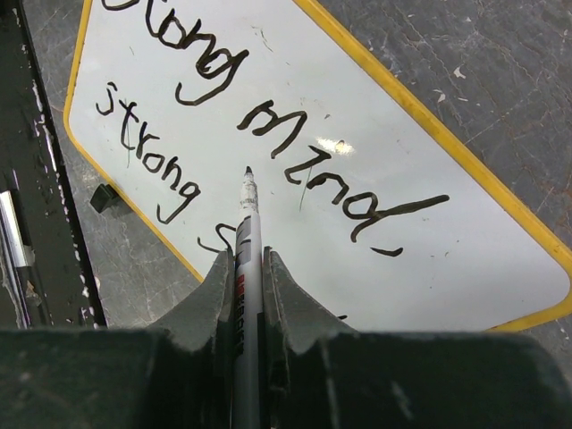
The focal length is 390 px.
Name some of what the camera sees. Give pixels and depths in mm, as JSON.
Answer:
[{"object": "board", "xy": [460, 259], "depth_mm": 190}, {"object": "white marker", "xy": [246, 214], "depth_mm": 156}]

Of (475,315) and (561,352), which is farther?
(561,352)

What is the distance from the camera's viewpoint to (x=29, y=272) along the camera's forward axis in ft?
1.066

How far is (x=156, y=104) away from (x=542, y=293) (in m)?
0.230

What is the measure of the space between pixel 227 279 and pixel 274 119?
117 mm

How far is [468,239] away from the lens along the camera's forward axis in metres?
0.183

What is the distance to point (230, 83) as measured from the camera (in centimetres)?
20.7

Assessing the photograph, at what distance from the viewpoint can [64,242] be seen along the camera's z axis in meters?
0.327

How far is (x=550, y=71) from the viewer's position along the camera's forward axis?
1.100ft

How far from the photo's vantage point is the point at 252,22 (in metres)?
0.185

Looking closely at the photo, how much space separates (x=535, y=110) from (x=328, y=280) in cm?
24.0

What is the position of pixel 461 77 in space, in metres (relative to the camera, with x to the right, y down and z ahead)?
(0.146, -0.115, 0.334)

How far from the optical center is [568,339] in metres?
0.329

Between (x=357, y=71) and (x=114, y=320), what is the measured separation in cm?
28.3

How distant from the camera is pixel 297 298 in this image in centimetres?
9.6

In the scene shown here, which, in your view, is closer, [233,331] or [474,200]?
[233,331]

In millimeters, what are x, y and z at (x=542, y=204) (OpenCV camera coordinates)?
(209, -8, 332)
